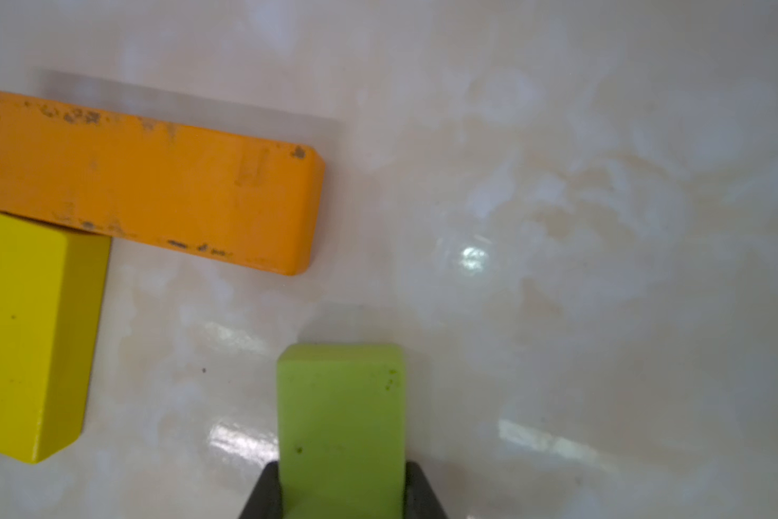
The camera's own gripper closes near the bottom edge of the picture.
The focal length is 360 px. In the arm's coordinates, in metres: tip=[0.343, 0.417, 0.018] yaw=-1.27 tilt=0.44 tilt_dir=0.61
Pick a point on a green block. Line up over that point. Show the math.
Green block: pixel (342, 409)
Where the gripper would land: (355, 492)
Offset right in the image ≈ -0.001 m
Offset up in the image ≈ 0.027 m
Image right, in the arm's axes = (cos(yaw), sin(yaw)) = (cos(-1.27), sin(-1.27)) = (0.296, -0.955)
Image up, in the arm's axes = (-sin(yaw), cos(yaw)) = (0.955, 0.296)
Move = offset right × image right + offset up × image up = -0.001 × (0.296, -0.955) + 0.027 × (0.955, 0.296) = (0.025, 0.009) m
Target = tip + move = (0.343, 0.417) + (0.025, 0.009) = (0.368, 0.426) m
Distance to move = √(0.025² + 0.009²) = 0.027 m
Lined up already (within 0.02 m)? 0.027 ≥ 0.02, so no
